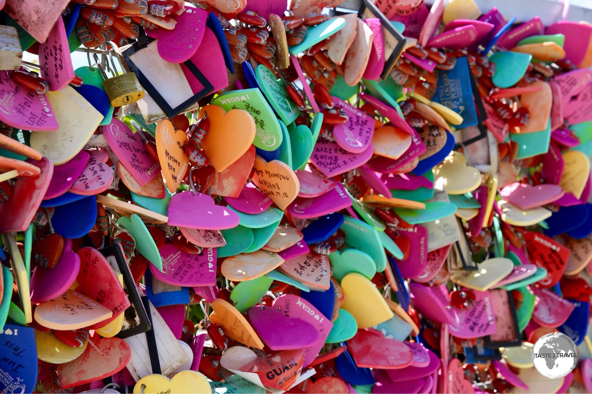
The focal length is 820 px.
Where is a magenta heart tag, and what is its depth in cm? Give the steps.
Pixel: (199, 213)
Opposite edges: (168, 206), (240, 221)
Apparent span = √((240 − 168)² + (221 − 206)²) = 74 px
True span ≈ 8.0 cm
Distance from the camera = focal length × true span / apparent span = 820 × 8.0 / 74 = 88.6 cm
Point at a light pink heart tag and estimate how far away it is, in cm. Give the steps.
Pixel: (55, 57)
Opposite edges: (57, 89), (58, 18)
Apparent span = √((58 − 57)² + (89 − 18)²) = 71 px
True span ≈ 7.2 cm
Distance from the camera = focal length × true span / apparent span = 820 × 7.2 / 71 = 83.2 cm
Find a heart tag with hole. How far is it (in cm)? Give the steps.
Pixel: (171, 153)
Opposite edges: (166, 119), (176, 191)
Apparent span = √((176 − 166)² + (191 − 119)²) = 73 px
True span ≈ 7.9 cm
Distance from the camera = focal length × true span / apparent span = 820 × 7.9 / 73 = 88.7 cm
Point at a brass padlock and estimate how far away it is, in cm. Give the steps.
Pixel: (120, 82)
Opposite edges: (109, 41), (129, 103)
Apparent span = √((129 − 109)² + (103 − 41)²) = 65 px
True span ≈ 6.9 cm
Distance from the camera = focal length × true span / apparent span = 820 × 6.9 / 65 = 87.0 cm
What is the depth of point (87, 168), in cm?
86.2
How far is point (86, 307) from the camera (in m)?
0.851
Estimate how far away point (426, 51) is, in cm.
114.3
